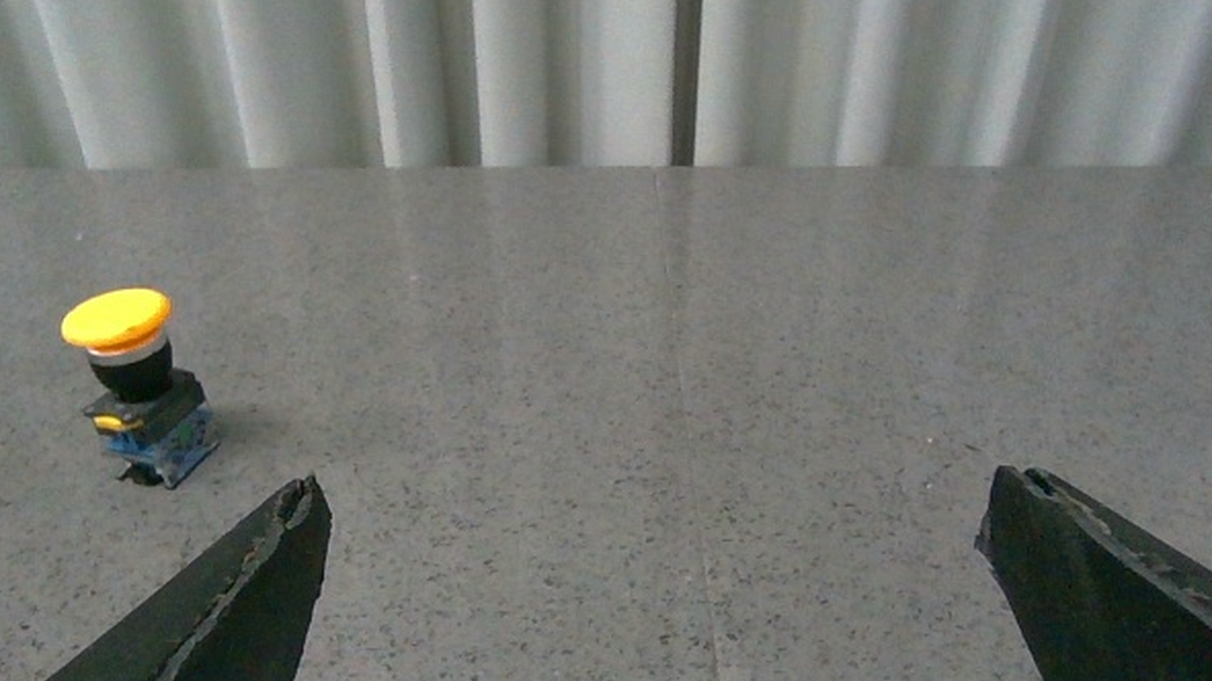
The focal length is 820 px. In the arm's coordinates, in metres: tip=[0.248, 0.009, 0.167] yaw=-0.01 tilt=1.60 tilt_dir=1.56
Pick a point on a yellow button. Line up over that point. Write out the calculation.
Yellow button: at (117, 321)
Spot straight below the gripper: below the picture
Offset right in the picture ≈ -0.184 m
Offset up in the picture ≈ 0.195 m
Picture right, in the arm's axes = (cos(yaw), sin(yaw)) = (cos(-0.01), sin(-0.01)) = (1.000, -0.010)
Picture up, in the arm's axes = (-sin(yaw), cos(yaw)) = (0.010, 1.000)
Move = offset right × picture right + offset up × picture up = -0.184 × (1.000, -0.010) + 0.195 × (0.010, 1.000) = (-0.182, 0.197) m
Target = tip + move = (0.248, 0.009) + (-0.182, 0.197) = (0.066, 0.206) m
Length of the move = √((-0.182)² + 0.197²) = 0.268 m
Already lined up (within 0.02 m)? 0.268 ≥ 0.02, so no
